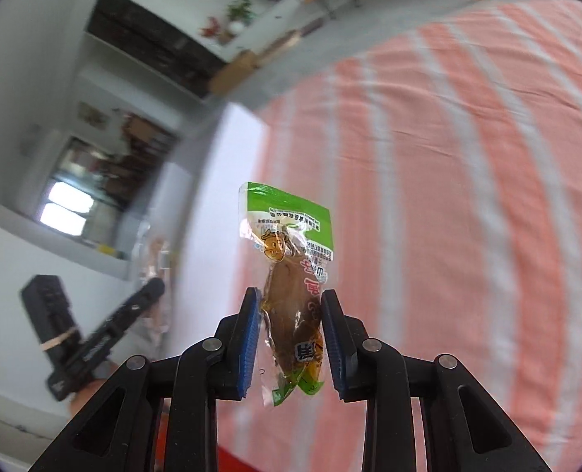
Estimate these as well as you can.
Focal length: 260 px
Would you say the brown meat snack at (x=292, y=278) or the spot at pixel (x=227, y=38) is farther from the camera? -> spot at pixel (x=227, y=38)
How far is the striped cloth at (x=457, y=163) from me, looking through this camera? (in cm) Digits only. -> 22.2
Distance of the spot at pixel (x=400, y=241) from the lens? (in cm) Digits only. -> 24.5
Estimate the camera's range to the spot at pixel (x=140, y=159). (in cm) Digits only. -> 361.8
What is the range offset of the spot at pixel (x=91, y=157) behind the spot at pixel (x=339, y=242)? (in cm) Digits only. -> 339.1
I'd like the distance from the camera to the spot at pixel (x=280, y=434). (in cm) Digits only. -> 24.6
How far away from the viewer does the spot at pixel (x=431, y=35) sit? (in cm) Digits only. -> 28.8
